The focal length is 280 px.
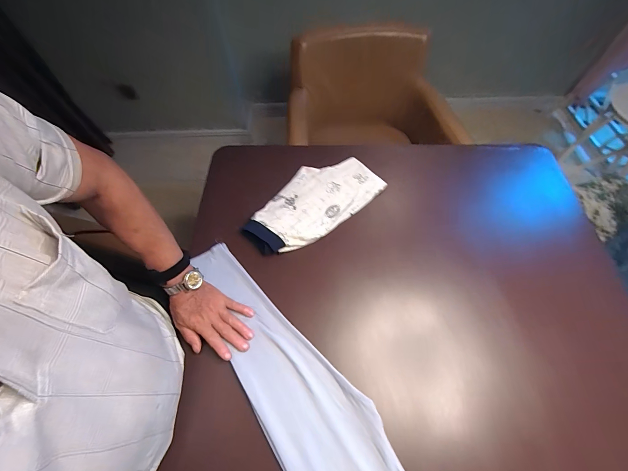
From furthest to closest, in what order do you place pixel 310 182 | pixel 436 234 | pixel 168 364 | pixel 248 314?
pixel 436 234
pixel 310 182
pixel 248 314
pixel 168 364

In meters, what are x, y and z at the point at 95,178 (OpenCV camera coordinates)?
(-0.299, -0.078, 0.380)

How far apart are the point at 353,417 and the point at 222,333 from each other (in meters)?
0.28

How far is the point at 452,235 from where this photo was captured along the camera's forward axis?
3.460ft

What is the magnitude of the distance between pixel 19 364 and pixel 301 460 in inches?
16.78

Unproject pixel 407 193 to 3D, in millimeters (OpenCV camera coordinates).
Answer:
(341, -152, 1012)

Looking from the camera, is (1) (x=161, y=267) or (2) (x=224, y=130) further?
(2) (x=224, y=130)

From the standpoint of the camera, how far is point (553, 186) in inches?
35.33

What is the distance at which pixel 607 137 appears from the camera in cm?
186.9

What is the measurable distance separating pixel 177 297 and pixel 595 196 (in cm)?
126.1

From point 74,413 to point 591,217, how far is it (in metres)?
1.33

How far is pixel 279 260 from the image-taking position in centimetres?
64.2

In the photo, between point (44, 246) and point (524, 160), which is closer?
point (44, 246)

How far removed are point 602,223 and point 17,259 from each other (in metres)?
1.34

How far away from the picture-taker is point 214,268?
0.63 metres

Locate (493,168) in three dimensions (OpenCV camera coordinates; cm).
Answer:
(56.5, -21.1, 87.4)

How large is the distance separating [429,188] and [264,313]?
728mm

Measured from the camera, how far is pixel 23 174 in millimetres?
271

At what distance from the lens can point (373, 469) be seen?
1.461 ft

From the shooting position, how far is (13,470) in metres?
0.18

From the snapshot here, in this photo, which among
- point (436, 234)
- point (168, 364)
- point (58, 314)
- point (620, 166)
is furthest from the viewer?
point (620, 166)

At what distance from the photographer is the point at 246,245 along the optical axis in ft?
2.14

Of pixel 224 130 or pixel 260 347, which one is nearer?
pixel 260 347
